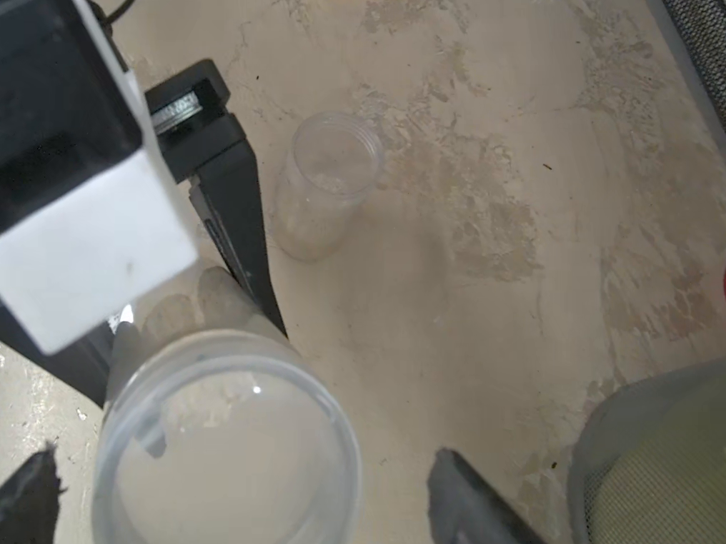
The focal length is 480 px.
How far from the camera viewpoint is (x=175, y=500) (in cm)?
8.7

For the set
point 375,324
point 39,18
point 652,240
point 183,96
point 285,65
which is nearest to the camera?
point 39,18

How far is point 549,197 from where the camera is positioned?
1.691ft

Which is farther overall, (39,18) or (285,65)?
(285,65)

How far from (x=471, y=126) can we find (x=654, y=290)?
0.686 feet

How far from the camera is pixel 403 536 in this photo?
389 mm

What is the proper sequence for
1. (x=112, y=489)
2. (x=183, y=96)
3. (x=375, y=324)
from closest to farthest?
(x=112, y=489) → (x=183, y=96) → (x=375, y=324)

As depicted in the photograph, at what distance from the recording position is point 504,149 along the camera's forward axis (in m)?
0.52

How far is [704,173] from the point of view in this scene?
0.57m

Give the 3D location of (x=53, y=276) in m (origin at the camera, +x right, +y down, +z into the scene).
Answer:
(-0.046, 0.001, 0.063)

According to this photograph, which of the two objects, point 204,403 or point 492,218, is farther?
point 492,218

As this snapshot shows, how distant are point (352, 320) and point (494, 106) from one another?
27.0 centimetres

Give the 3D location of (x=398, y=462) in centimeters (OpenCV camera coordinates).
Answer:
(2.1, 13.3, 40.3)

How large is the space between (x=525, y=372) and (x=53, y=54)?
44.5 cm

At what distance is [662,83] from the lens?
0.60 metres

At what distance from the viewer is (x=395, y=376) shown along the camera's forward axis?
0.42 meters

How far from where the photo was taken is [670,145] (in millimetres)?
573

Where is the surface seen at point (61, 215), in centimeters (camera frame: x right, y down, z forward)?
(-4.3, -0.7, 6.1)

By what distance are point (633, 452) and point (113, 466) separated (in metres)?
0.42

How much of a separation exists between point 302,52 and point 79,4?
1.580 ft

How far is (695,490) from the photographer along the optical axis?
0.35m

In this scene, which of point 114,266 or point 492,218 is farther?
point 492,218

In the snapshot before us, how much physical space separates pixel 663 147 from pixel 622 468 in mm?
313
